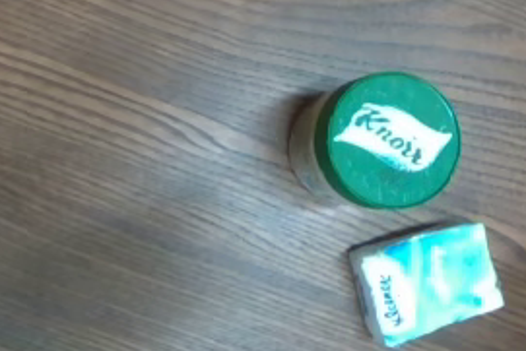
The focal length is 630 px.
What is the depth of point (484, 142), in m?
0.389
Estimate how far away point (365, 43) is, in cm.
38.6
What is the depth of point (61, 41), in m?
0.369
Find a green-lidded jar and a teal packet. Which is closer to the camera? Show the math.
Green-lidded jar: pixel (375, 146), depth ≈ 29.4 cm
Teal packet: pixel (427, 278), depth ≈ 35.0 cm
Comparison: 29.4 < 35.0
Answer: green-lidded jar
